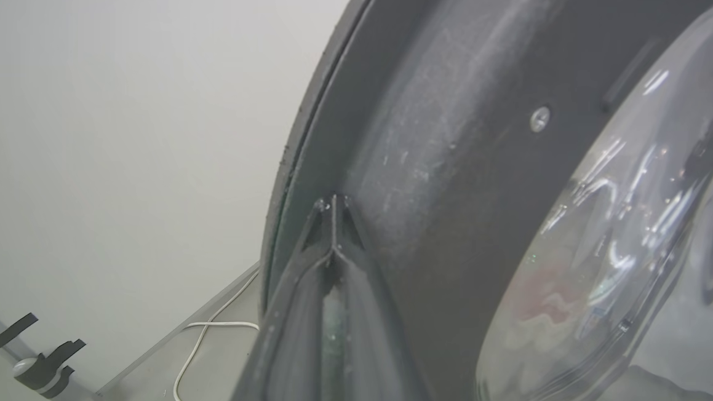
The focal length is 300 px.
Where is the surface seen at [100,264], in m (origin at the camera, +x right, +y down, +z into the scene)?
(-0.519, 0.131, 0.581)

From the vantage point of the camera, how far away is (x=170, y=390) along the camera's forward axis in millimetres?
706

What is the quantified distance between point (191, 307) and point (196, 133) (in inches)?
17.93

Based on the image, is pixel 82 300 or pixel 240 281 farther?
pixel 240 281

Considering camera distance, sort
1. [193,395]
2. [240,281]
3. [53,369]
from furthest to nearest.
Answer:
[240,281]
[193,395]
[53,369]

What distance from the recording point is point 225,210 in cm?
72.9

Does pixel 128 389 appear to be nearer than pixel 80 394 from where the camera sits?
No

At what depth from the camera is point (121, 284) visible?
624 mm

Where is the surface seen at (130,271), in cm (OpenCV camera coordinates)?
(-48.9, 15.5, 63.0)

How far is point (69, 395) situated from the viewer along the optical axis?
1.830ft

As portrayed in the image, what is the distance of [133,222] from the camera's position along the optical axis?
59.1 centimetres

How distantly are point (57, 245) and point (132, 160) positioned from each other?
0.205 metres

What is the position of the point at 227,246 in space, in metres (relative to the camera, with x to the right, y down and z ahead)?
(-0.336, 0.121, 0.778)

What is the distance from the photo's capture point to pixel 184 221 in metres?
0.676

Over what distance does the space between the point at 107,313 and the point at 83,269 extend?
13.0cm

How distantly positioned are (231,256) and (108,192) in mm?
336

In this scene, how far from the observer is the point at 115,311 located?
2.098 ft

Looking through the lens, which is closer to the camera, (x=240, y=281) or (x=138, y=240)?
(x=138, y=240)

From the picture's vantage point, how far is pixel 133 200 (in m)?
0.569

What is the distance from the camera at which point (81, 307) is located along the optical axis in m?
0.591

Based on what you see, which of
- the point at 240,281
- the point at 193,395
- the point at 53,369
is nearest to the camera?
the point at 53,369

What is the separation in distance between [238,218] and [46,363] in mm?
459

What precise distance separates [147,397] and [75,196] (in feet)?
1.687
